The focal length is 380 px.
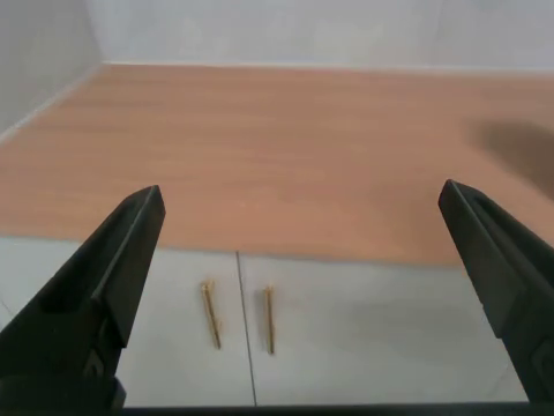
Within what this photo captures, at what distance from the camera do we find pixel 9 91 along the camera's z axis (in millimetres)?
660

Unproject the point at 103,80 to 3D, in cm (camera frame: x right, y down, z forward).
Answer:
(-39.8, -29.1, 85.4)

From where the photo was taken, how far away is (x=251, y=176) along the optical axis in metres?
0.535

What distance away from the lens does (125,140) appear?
627 millimetres

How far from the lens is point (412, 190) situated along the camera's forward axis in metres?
0.506

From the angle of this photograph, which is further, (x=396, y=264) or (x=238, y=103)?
(x=238, y=103)

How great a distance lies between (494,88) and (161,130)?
2.276 ft

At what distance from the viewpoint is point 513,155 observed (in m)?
0.578

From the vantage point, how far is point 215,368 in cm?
69.9

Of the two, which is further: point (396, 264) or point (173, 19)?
point (173, 19)

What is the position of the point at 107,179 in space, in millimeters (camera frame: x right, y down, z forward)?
(-242, -40, 534)

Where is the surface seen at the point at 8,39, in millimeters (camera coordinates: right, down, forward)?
(-471, -294, 651)

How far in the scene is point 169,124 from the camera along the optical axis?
672mm

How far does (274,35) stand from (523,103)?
1.802 ft

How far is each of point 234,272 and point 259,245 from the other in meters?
0.075

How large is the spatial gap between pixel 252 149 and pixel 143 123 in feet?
0.743

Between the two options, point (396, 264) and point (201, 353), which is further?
point (201, 353)

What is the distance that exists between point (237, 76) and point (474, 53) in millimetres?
548

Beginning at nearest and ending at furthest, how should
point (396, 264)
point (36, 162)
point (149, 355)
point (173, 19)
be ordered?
point (396, 264) → point (36, 162) → point (149, 355) → point (173, 19)

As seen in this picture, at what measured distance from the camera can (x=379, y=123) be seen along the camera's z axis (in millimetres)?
669

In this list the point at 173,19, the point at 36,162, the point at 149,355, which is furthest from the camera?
the point at 173,19

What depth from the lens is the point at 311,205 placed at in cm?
48.3

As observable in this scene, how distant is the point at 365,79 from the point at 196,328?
24.93 inches
